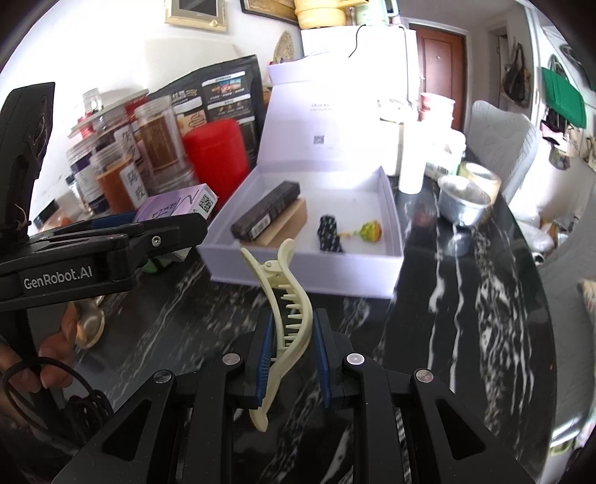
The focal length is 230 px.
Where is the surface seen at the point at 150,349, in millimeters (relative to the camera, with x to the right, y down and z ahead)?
(-167, 111, 215)

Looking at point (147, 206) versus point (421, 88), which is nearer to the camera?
point (147, 206)

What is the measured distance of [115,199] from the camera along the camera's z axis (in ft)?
0.749

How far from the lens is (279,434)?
5.83 inches

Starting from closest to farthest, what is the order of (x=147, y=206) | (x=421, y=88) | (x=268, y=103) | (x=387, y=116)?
(x=147, y=206)
(x=387, y=116)
(x=268, y=103)
(x=421, y=88)

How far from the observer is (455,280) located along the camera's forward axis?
0.232 m

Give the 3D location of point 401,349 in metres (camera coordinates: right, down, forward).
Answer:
(0.104, 0.091, 0.189)

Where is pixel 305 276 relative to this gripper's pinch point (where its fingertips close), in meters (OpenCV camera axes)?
(0.012, -0.013, 0.110)

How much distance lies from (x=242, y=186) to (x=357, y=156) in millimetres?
195

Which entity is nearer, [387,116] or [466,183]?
[466,183]

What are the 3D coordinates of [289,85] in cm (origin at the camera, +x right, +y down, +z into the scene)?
(-0.7, -37.2, 40.5)

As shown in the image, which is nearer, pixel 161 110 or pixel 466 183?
pixel 161 110

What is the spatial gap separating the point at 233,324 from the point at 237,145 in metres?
0.273

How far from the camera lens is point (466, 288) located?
8.63 inches

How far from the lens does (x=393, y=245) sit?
241 mm

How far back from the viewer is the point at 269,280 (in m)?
0.128

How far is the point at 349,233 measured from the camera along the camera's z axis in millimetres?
305

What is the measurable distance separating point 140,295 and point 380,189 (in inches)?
16.23

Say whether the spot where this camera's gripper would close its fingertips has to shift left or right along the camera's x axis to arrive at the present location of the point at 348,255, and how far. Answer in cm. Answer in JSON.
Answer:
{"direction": "right", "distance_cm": 4.9}

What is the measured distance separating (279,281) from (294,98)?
431 millimetres

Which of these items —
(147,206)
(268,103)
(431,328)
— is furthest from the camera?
(268,103)

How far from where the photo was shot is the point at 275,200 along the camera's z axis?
28.2 cm

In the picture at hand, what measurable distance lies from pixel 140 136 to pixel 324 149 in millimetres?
299

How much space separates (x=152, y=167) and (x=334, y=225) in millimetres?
278

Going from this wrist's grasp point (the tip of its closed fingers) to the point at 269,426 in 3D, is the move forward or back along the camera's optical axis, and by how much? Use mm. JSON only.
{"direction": "forward", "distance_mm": 25}

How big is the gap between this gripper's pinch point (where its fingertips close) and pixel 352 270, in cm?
10.7

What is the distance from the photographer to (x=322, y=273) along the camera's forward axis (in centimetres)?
22.9
